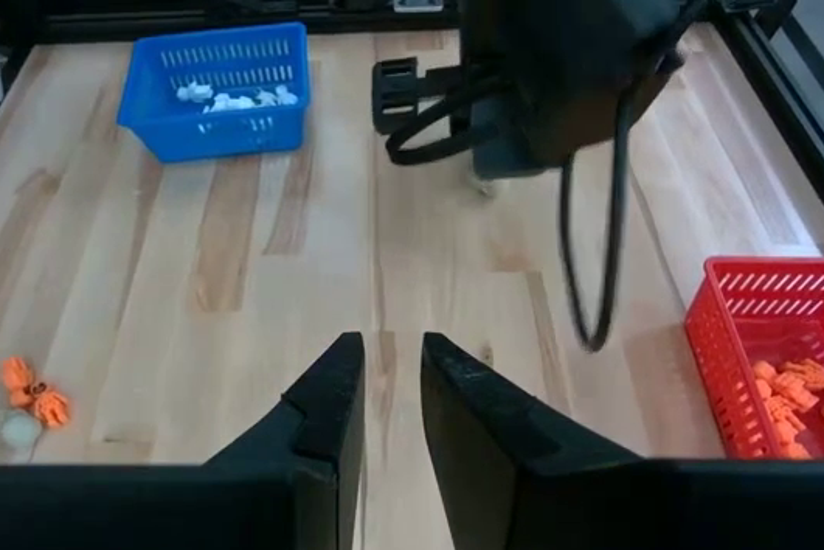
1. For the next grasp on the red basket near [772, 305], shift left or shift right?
Right.
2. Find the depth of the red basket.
Approx. 32.9 centimeters.
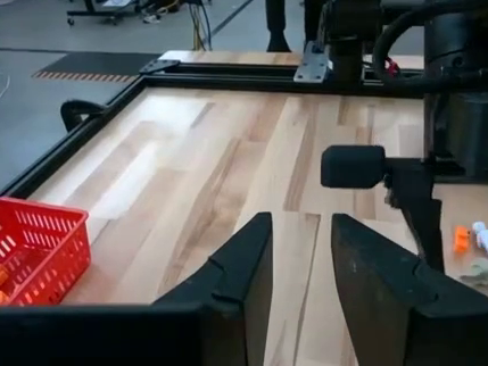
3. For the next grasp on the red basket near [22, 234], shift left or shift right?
Left.
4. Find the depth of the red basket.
Approx. 37.4 centimeters.
